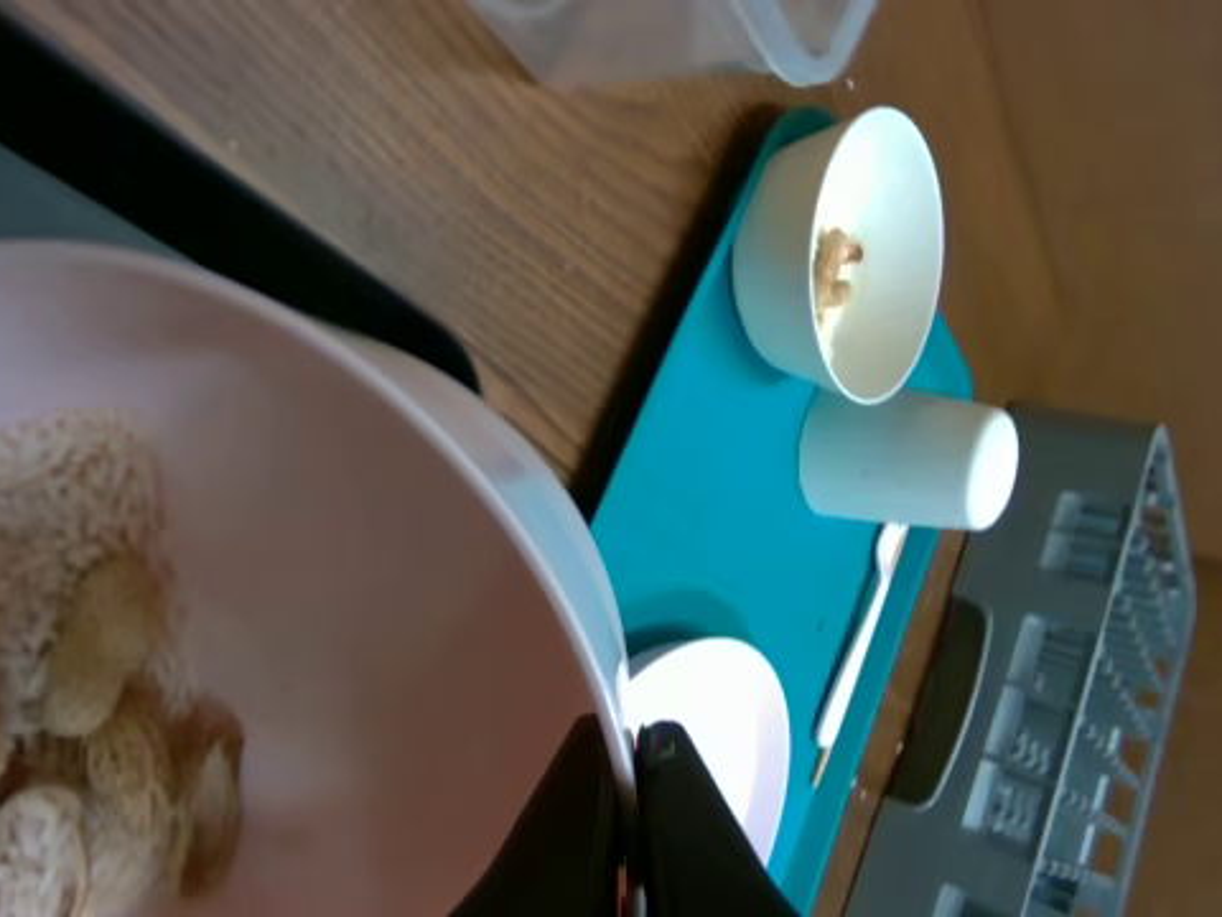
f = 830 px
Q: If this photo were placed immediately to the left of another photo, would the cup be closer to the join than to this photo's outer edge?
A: Yes
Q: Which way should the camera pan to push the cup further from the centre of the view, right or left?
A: Left
